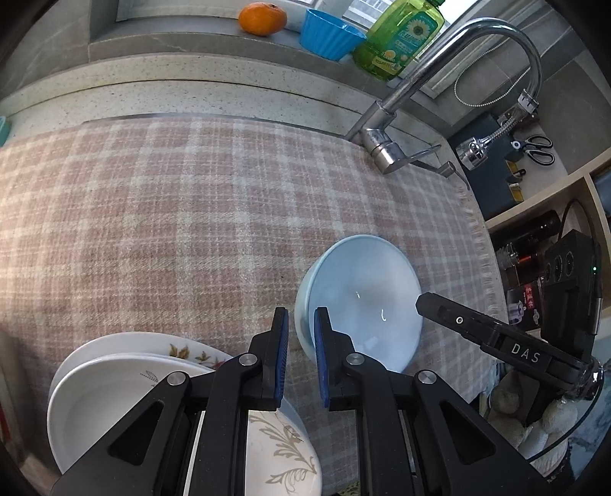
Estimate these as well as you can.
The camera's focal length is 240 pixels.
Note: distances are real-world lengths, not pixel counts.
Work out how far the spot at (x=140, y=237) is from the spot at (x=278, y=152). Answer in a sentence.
My estimate is 161 millimetres.
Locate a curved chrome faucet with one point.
(x=386, y=149)
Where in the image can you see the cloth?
(x=183, y=213)
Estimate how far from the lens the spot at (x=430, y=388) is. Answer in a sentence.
That's 58 millimetres.
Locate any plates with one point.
(x=126, y=385)
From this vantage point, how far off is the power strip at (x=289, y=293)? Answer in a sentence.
There isn't a power strip in this view.
